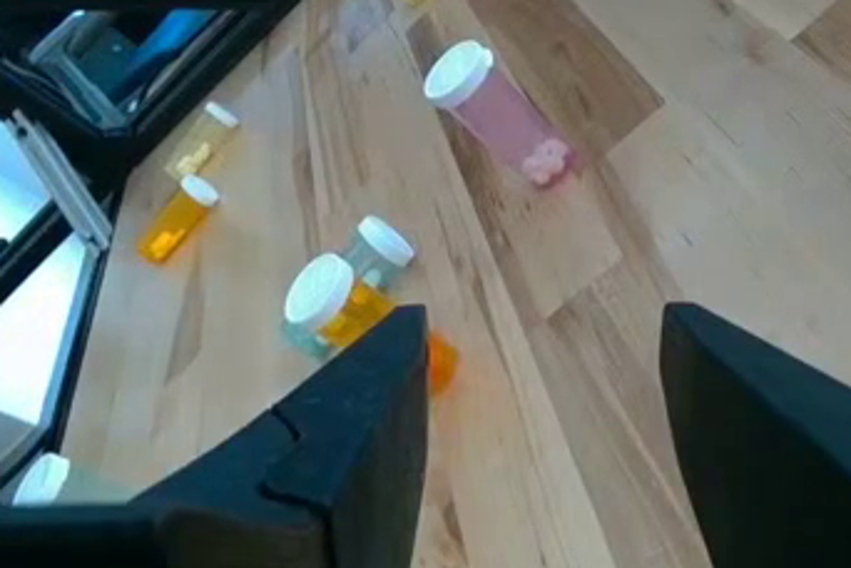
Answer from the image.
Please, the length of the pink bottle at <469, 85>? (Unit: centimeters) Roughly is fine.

about 7 cm

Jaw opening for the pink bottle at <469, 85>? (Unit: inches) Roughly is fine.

about 1 in

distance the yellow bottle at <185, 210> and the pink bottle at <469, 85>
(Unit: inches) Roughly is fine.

about 13 in

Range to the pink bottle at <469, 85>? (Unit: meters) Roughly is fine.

about 0.28 m

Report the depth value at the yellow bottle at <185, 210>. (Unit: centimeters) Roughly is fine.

about 55 cm

